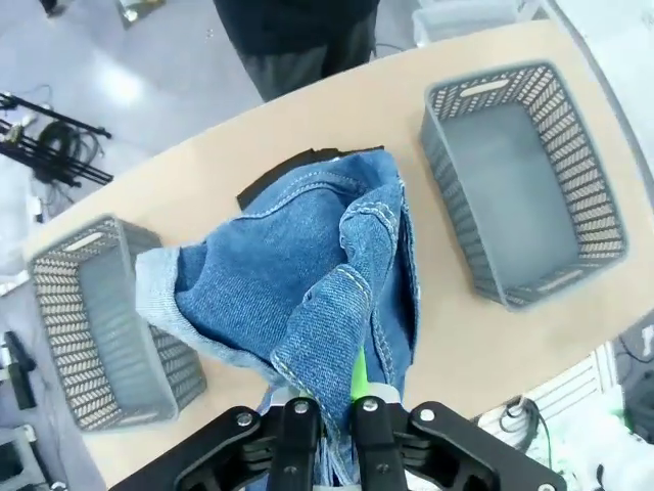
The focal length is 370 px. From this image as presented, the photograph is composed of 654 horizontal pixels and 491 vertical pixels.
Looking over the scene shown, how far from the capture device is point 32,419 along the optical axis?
4.954 feet

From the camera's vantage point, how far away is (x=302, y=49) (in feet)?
2.03

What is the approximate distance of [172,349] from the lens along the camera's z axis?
0.48 m

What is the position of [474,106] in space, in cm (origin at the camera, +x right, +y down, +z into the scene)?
(23.3, -21.8, 51.5)

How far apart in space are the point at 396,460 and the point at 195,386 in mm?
509

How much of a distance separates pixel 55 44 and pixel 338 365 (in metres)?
2.74

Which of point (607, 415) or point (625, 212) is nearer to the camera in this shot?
point (625, 212)

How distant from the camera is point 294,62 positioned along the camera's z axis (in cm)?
65.9

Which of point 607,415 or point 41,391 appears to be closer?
point 607,415

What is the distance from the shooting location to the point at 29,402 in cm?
145.9

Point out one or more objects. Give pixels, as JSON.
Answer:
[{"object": "denim", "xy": [296, 282]}]

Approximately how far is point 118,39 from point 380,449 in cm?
230.2

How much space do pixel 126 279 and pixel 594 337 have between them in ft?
2.65

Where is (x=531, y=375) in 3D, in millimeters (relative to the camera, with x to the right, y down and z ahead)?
(333, 206, 504)

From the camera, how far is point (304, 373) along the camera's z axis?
109 mm

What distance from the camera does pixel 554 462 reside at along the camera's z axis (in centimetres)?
59.2

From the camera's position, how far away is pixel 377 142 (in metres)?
0.55

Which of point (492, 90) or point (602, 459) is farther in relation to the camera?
point (602, 459)
